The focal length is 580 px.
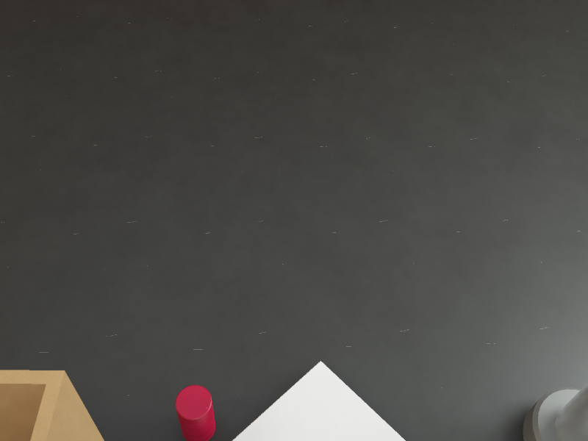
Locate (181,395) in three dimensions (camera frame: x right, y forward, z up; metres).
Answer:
(-0.105, 0.540, -0.165)

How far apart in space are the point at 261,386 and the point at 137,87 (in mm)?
559

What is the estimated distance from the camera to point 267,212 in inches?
30.71

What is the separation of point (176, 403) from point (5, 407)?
16.3 cm

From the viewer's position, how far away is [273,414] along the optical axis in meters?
0.578

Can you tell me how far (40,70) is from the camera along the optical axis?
3.150ft

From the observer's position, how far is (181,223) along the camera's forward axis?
2.494 feet

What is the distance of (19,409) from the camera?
0.411 m

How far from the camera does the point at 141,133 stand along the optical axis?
87.1 cm

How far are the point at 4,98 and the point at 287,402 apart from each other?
669 millimetres

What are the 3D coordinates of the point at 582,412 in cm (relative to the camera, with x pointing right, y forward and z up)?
(26.0, 51.9, -17.3)

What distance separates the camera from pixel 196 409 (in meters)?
0.533

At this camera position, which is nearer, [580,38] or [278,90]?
[278,90]

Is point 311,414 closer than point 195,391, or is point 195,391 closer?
point 195,391

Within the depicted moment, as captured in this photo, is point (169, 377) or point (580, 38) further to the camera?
point (580, 38)

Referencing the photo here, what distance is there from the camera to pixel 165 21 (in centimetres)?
107.5

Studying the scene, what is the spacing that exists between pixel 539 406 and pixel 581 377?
9.5cm
